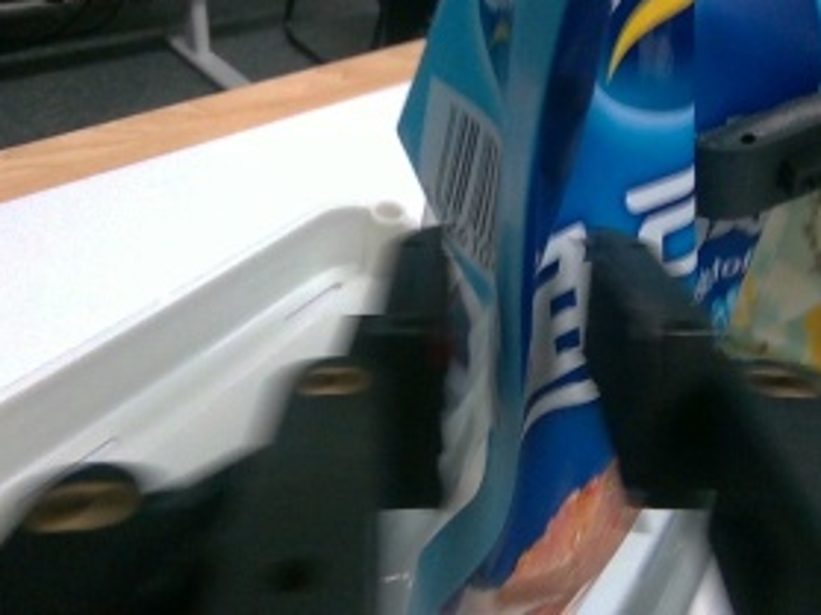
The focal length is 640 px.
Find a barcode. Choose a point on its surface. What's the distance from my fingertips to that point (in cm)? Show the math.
Where the fingertips would meet: pixel (513, 304), depth: about 11.4 cm
Barcode: pixel (466, 195), depth: about 12.2 cm
Forward = object depth - fingertip depth = 12.2 - 11.4 = 0.8 cm
Right of the fingertips: about -0.8 cm
Down from the fingertips: about -2.0 cm
Distance = sqrt(forward^2 + right^2 + down^2) = sqrt(0.8^2 + (-0.8)^2 + (-2.0)^2) = 2.3 cm
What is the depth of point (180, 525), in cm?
6.0
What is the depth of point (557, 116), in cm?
9.1
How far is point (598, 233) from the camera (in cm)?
9.9
